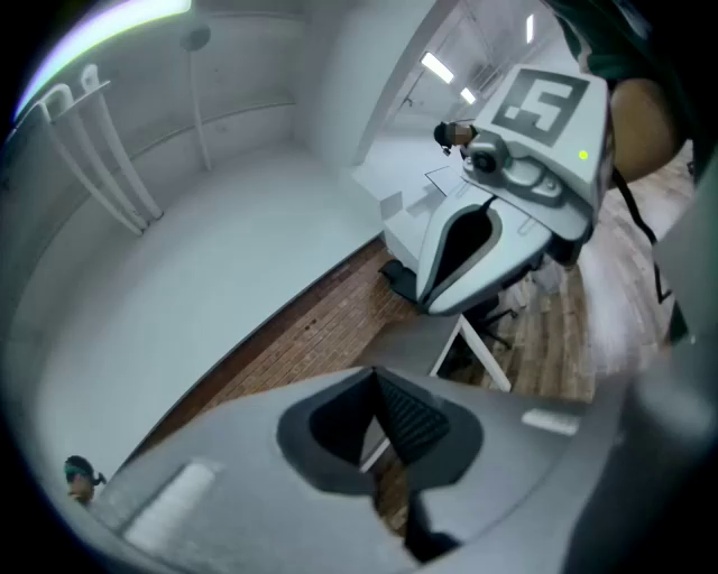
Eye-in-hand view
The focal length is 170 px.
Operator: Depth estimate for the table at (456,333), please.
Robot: 0.72 m
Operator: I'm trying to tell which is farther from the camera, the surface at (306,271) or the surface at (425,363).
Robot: the surface at (306,271)
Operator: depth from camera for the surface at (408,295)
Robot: 1.25 m
